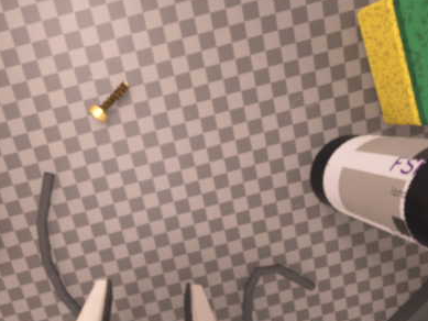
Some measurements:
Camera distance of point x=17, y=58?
17.4 centimeters
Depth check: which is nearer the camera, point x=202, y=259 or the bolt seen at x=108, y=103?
the bolt seen at x=108, y=103
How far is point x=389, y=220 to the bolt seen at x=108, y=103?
15.3 centimeters
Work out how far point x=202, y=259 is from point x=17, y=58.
16.7 centimeters
